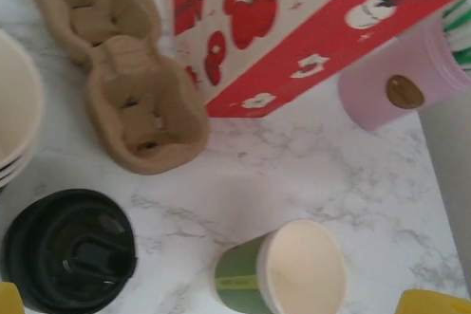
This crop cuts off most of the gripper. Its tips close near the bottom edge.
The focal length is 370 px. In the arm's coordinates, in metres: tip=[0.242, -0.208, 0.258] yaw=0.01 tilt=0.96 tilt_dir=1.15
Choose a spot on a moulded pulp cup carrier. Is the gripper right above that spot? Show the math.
Moulded pulp cup carrier: pixel (141, 97)
Spot straight below the gripper: (68, 308)
Error right in the picture ≈ 0.053 m
Error up in the picture ≈ 0.200 m
Picture right, in the arm's axes = (cos(yaw), sin(yaw)) = (cos(0.01), sin(0.01)) = (1.000, 0.010)
Picture up, in the arm's axes = (-sin(yaw), cos(yaw)) = (-0.010, 1.000)
Move = error right · picture right + error up · picture up = 0.053 · (1.000, 0.010) + 0.200 · (-0.010, 1.000) = (0.051, 0.201) m
New position = tip + move = (0.242, -0.208) + (0.051, 0.201) = (0.293, -0.007) m
Length of the move = √(0.051² + 0.201²) = 0.207 m
Lined up (within 0.02 m)? 0.207 ≥ 0.02, so no
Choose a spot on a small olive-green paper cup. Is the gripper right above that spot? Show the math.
Small olive-green paper cup: pixel (238, 279)
Spot straight below the gripper: (68, 308)
Error right in the picture ≈ 0.138 m
Error up in the picture ≈ 0.027 m
Picture right, in the arm's axes = (cos(yaw), sin(yaw)) = (cos(0.01), sin(0.01)) = (1.000, 0.010)
Picture up, in the arm's axes = (-sin(yaw), cos(yaw)) = (-0.010, 1.000)
Move = error right · picture right + error up · picture up = 0.138 · (1.000, 0.010) + 0.027 · (-0.010, 1.000) = (0.138, 0.028) m
New position = tip + move = (0.242, -0.208) + (0.138, 0.028) = (0.380, -0.180) m
Length of the move = √(0.138² + 0.028²) = 0.141 m
Lined up (within 0.02 m)? 0.141 ≥ 0.02, so no
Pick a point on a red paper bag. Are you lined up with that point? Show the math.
Red paper bag: pixel (283, 68)
Spot straight below the gripper: (68, 308)
Error right in the picture ≈ 0.149 m
Error up in the picture ≈ 0.209 m
Picture right, in the arm's axes = (cos(yaw), sin(yaw)) = (cos(0.01), sin(0.01)) = (1.000, 0.010)
Picture up, in the arm's axes = (-sin(yaw), cos(yaw)) = (-0.010, 1.000)
Move = error right · picture right + error up · picture up = 0.149 · (1.000, 0.010) + 0.209 · (-0.010, 1.000) = (0.147, 0.210) m
New position = tip + move = (0.242, -0.208) + (0.147, 0.210) = (0.389, 0.002) m
Length of the move = √(0.147² + 0.210²) = 0.256 m
Lined up (within 0.02 m)? 0.256 ≥ 0.02, so no
